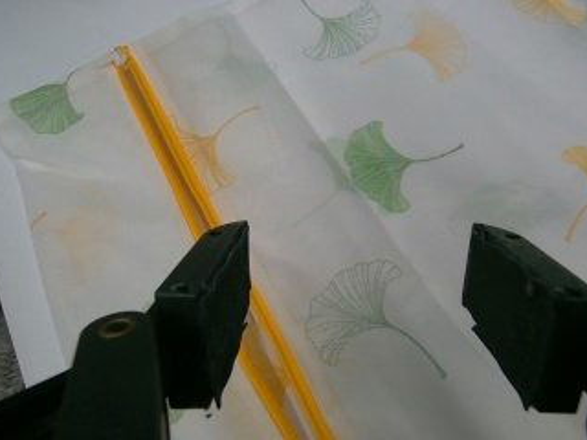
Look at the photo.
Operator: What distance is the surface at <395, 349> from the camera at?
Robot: 6.7 inches.
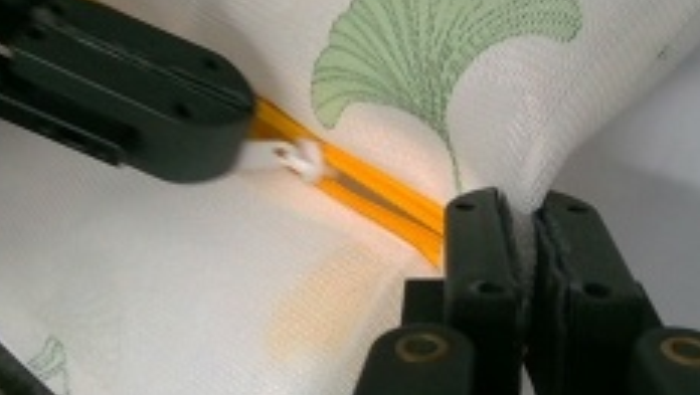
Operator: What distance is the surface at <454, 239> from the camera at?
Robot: 3.4 inches.
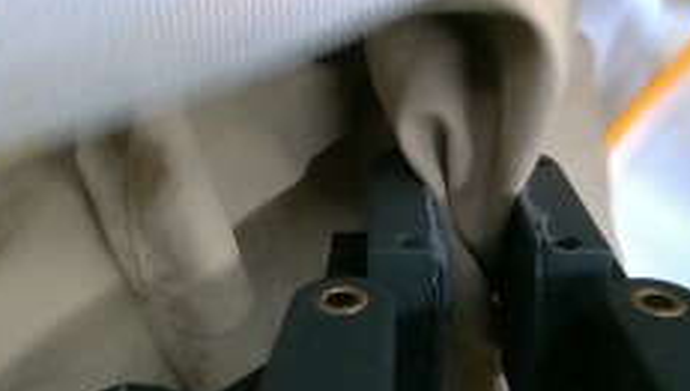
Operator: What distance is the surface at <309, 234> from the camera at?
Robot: 5.6 inches.
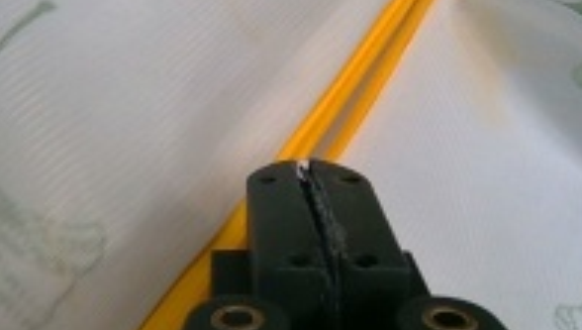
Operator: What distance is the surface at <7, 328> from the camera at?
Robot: 4.1 inches.
